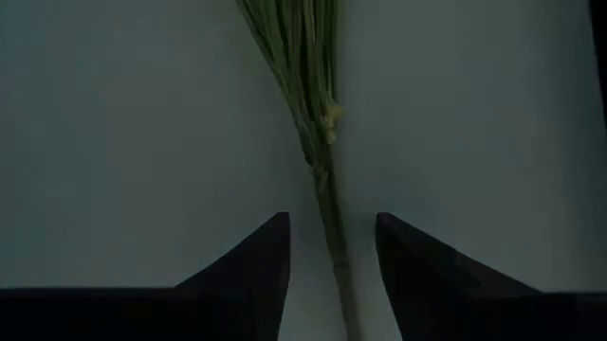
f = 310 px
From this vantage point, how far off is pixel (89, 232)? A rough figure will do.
5 in
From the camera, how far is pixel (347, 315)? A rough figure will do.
4 in
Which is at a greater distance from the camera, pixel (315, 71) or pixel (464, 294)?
Pixel (315, 71)
